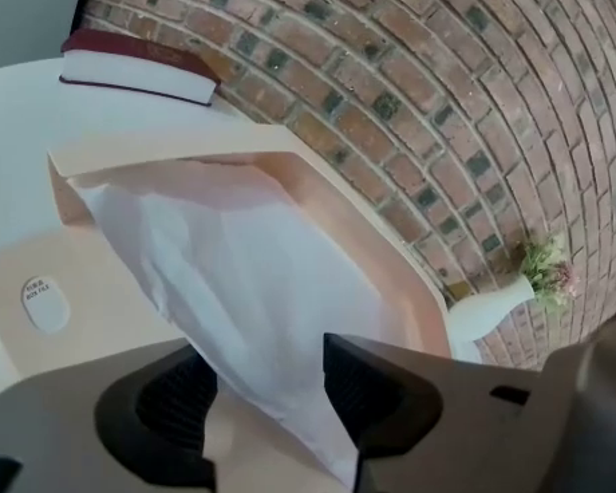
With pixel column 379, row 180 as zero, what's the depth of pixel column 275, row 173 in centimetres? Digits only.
-16.6

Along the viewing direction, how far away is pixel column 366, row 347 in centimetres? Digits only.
8.0

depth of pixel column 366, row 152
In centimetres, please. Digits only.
36.0

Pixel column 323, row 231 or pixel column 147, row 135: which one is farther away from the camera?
pixel column 323, row 231

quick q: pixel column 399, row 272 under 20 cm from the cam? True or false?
False.

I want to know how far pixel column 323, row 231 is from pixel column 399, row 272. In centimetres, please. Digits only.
10.4

